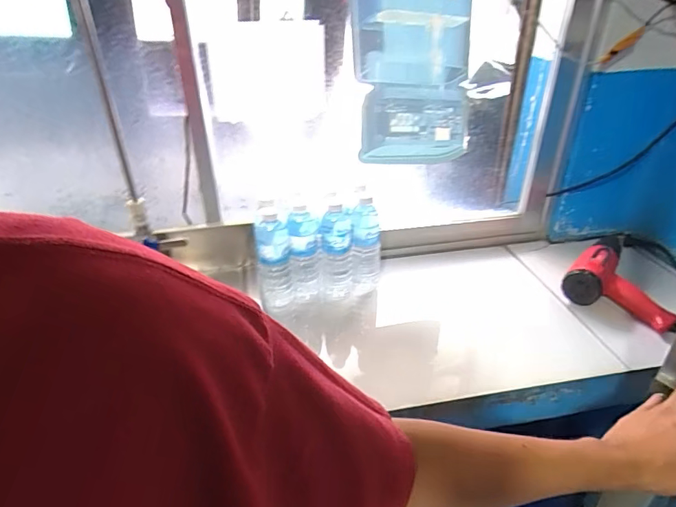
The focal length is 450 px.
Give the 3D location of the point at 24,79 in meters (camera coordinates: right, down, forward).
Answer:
(-0.529, -0.295, 0.763)

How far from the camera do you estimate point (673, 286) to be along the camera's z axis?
94.2cm

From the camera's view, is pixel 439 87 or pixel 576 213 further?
pixel 576 213

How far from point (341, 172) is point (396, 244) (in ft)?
0.793

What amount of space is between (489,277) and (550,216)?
0.667ft

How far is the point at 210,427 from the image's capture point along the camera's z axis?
0.171 m

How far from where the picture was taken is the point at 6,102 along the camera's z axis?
0.763 metres

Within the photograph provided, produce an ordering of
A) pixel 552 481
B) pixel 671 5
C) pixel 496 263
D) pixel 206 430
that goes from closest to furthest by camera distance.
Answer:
pixel 206 430
pixel 552 481
pixel 671 5
pixel 496 263

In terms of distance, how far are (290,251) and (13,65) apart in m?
0.563

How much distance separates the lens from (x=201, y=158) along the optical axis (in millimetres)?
868

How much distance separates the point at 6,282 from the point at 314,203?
71.7cm

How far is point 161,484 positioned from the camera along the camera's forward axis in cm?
16.6

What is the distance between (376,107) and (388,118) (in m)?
0.036

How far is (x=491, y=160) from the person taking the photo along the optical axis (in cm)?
94.9

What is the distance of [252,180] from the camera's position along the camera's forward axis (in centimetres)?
88.9

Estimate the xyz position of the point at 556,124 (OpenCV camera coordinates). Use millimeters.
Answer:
(470, -279, 980)

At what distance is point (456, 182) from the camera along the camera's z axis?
0.964 m

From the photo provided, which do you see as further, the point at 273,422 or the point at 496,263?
the point at 496,263

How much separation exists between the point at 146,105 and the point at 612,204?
987mm

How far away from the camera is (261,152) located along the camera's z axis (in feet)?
2.837

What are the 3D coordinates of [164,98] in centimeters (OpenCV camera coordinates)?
(-30.9, -27.6, 80.5)

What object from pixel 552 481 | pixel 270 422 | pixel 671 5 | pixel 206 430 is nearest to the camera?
pixel 206 430

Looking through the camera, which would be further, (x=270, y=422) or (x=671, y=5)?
(x=671, y=5)
